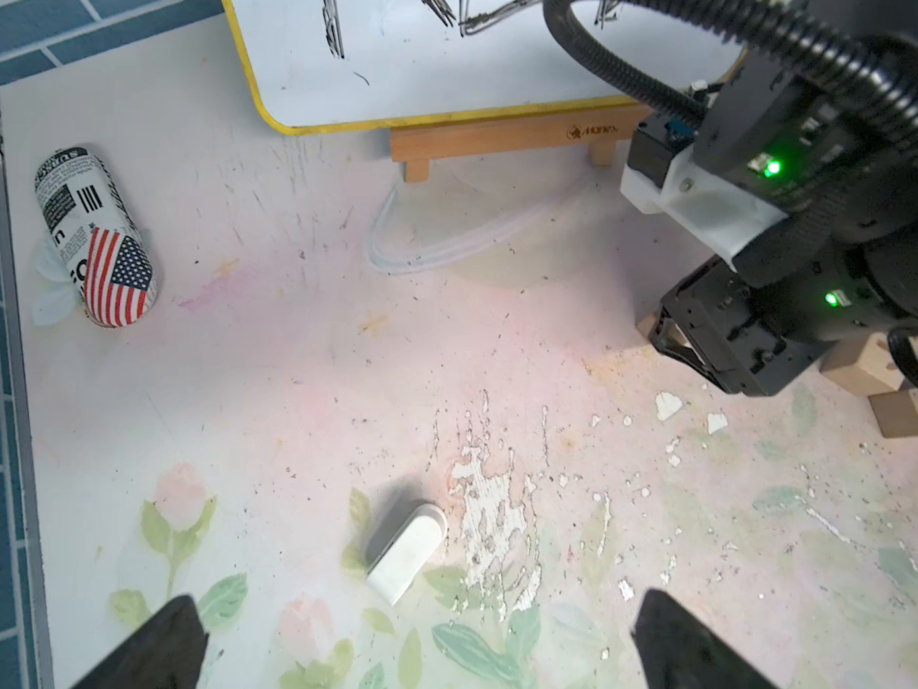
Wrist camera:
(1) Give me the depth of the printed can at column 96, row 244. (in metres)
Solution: 0.352 m
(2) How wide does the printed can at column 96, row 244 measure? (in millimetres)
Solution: 64 mm
